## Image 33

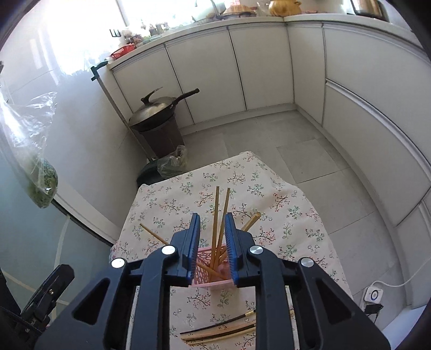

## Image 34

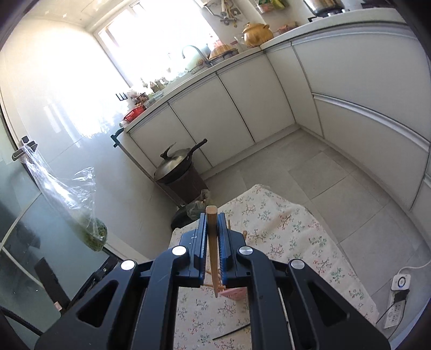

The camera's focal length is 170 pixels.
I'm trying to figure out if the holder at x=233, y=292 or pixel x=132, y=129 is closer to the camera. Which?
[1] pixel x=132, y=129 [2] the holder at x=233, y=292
2
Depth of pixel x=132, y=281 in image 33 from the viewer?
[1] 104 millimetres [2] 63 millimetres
2
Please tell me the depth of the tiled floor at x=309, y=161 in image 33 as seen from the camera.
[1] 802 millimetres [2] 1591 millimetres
1
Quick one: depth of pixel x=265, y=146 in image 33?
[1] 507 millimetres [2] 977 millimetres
2
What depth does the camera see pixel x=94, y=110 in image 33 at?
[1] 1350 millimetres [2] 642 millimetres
2
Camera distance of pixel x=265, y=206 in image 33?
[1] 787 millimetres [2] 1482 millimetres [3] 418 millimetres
3
